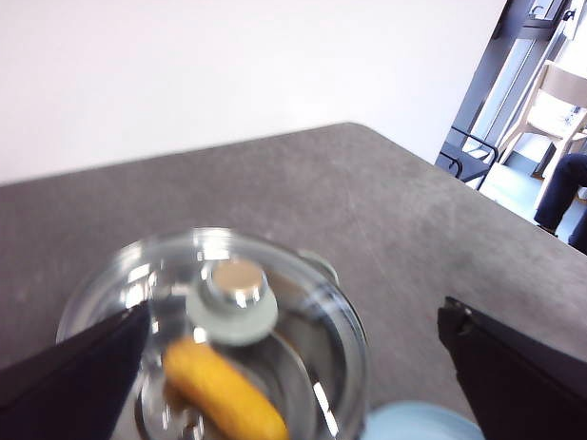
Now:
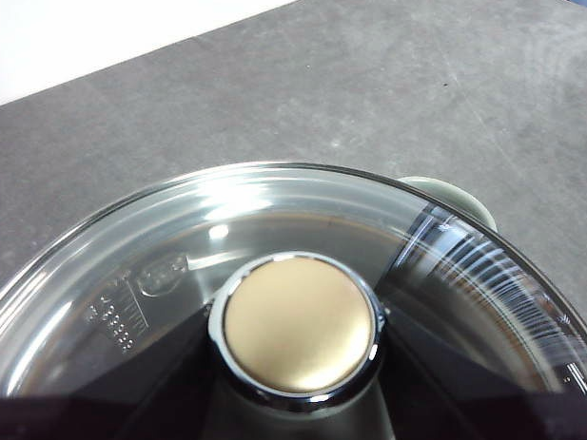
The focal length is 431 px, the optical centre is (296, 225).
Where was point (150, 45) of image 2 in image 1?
[148, 153]
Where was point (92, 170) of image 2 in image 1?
[100, 231]
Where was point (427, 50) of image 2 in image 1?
[338, 186]
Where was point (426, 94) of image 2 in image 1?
[333, 214]
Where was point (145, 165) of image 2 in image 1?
[137, 232]
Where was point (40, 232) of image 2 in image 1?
[60, 265]
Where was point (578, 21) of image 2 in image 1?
[443, 181]
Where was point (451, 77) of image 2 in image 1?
[350, 206]
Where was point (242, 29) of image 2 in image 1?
[214, 153]
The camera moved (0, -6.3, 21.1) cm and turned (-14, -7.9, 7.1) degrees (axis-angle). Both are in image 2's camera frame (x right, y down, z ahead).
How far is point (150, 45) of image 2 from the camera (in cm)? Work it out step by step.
In image 1: (148, 153)
Lens distortion: small
With the camera's turn undone = (148, 153) rotated by (14, 7.9, -7.1) degrees = (190, 60)
Disparity in x = 190 - 150 = 40 px
Pixels from centre = 190 - 296 = -106 px
Depth = (focal length * move right - pixels from centre * move ahead) / disparity = (431 * 0 - (-106) * 21.1) / 40 = (0 - (-2236.6)) / 40 = 2236.6 / 40 = 55.9 cm
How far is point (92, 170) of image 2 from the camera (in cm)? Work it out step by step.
In image 1: (100, 231)
Lens distortion: small
With the camera's turn undone = (100, 231) rotated by (14, 7.9, -7.1) degrees = (161, 147)
Disparity in x = 161 - 92 = 69 px
Pixels from centre = 161 - 296 = -135 px
Depth = (focal length * move right - pixels from centre * move ahead) / disparity = (431 * 0 - (-135) * 21.1) / 69 = (0 - (-2848.5)) / 69 = 2848.5 / 69 = 41.3 cm
